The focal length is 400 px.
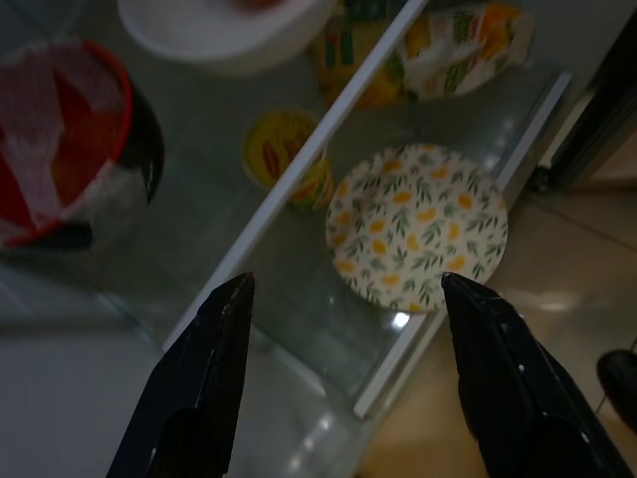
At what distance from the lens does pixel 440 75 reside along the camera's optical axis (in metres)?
0.29

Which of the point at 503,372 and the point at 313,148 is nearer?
the point at 503,372

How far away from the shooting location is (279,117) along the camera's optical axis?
11.59 inches

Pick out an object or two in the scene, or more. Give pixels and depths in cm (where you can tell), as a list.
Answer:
- flowered plate (418, 229): 28.0 cm
- yellow-lidded cup (284, 160)
- film-covered red bowl (60, 149)

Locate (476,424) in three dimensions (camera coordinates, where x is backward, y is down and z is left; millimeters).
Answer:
(-85, 39, -33)

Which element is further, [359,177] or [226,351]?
[359,177]

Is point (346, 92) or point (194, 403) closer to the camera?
point (194, 403)

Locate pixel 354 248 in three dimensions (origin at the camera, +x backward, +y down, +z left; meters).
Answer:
(-0.287, 0.005, -0.023)

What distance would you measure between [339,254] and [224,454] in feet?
0.70

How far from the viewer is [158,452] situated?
0.06m

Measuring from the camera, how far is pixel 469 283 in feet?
0.32

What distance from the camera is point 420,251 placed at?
0.905 ft

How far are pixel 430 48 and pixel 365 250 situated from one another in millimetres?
149

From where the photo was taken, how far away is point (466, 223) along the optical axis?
0.27 m

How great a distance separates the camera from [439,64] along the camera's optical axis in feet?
0.94

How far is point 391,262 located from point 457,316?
0.18 metres

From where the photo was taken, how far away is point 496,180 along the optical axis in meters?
0.30

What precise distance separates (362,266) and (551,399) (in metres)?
0.22
